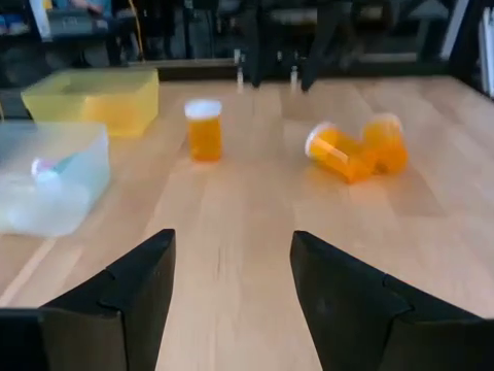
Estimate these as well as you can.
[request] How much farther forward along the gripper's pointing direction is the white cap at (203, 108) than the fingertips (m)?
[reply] In the gripper's forward direction, the gap from the tips to the white cap at (203, 108) measures 0.304m.
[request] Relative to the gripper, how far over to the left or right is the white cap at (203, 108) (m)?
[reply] Relative to the jaws, the side-to-side position of the white cap at (203, 108) is 0.013m left.
